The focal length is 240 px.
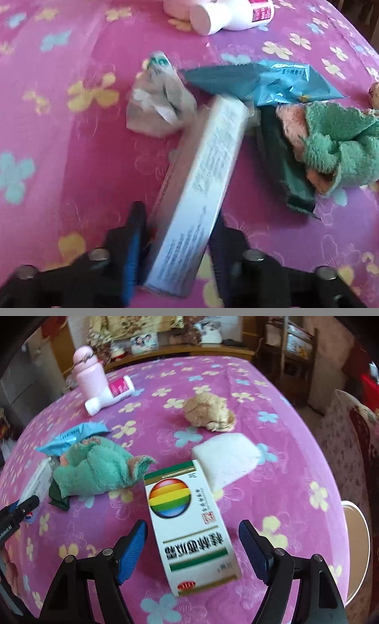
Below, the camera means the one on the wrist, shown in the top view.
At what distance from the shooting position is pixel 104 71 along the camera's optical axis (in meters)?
0.199

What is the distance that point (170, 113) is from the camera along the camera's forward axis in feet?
0.499

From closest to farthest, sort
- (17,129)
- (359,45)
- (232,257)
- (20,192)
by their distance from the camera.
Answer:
(232,257)
(20,192)
(17,129)
(359,45)

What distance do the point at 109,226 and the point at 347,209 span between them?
0.176 m

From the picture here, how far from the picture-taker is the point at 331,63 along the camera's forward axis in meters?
0.289

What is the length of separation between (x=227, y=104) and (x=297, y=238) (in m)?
0.098

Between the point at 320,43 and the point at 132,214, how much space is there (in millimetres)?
379

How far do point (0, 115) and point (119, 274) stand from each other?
0.572ft

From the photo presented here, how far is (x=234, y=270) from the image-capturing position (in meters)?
0.075

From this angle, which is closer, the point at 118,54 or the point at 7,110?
the point at 7,110

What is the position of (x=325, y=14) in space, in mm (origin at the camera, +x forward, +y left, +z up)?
(437, -323, 323)

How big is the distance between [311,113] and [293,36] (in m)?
0.221

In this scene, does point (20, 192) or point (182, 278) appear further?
point (20, 192)

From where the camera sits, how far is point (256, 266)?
0.239 feet

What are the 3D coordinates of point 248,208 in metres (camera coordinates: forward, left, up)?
(0.151, -0.038, -0.035)

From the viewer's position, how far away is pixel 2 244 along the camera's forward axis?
10.9 centimetres

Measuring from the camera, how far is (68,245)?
0.119 m

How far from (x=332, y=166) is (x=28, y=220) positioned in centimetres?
19.4

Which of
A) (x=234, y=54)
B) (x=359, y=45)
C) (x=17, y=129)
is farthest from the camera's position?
(x=359, y=45)

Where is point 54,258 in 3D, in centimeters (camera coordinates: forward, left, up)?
(11.3, 7.5, -6.0)

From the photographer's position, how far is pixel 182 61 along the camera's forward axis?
222mm

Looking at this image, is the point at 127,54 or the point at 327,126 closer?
the point at 327,126

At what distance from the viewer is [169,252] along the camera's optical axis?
0.285 feet
